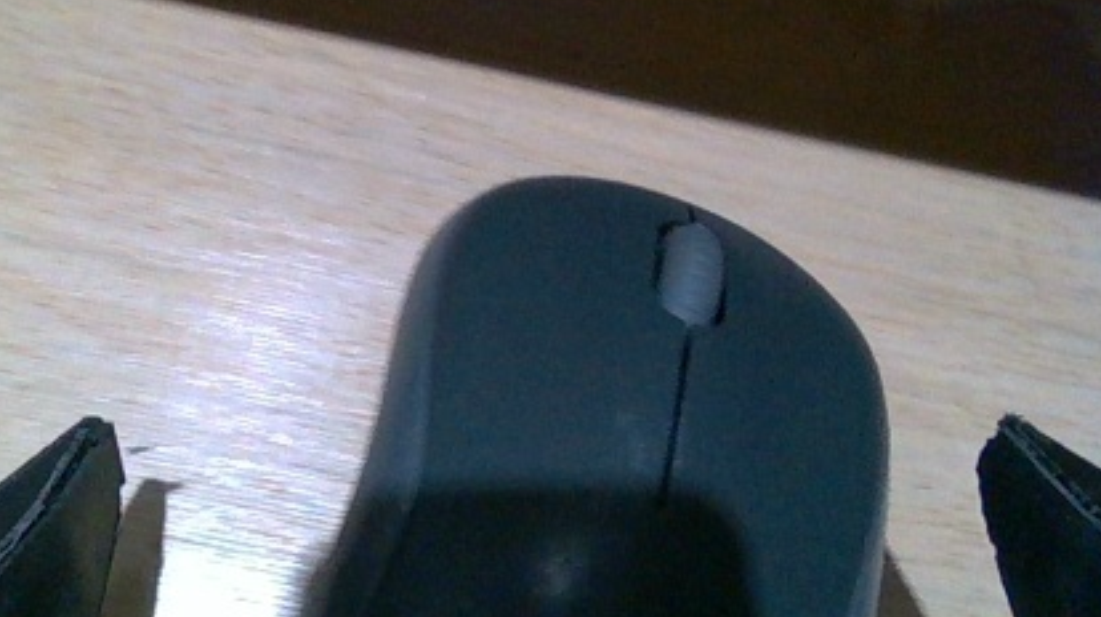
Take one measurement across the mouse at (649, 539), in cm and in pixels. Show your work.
Real span ≈ 5.0 cm
Edge pixels: (352, 506), (877, 566)
Apparent span = sqrt((877 - 352)^2 + (566 - 506)^2) = 528 px
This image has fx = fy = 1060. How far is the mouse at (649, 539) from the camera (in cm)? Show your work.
Distance from the camera = focal length * real span / apparent span = 1060 * 5.0 / 528 = 10.0 cm
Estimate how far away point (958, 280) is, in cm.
15.4
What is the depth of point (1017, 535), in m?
0.096
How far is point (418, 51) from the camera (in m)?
0.157
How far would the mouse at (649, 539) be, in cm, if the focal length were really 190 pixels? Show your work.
Distance from the camera = focal length * real span / apparent span = 190 * 5.0 / 528 = 1.8 cm
